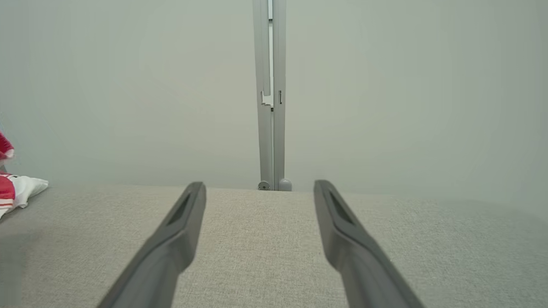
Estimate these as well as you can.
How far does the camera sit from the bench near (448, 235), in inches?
14.1 inches
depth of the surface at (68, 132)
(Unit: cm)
75.4 centimetres
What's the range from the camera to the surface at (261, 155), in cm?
70.9 centimetres
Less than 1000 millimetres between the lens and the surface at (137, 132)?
Yes
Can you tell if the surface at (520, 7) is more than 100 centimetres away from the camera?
No
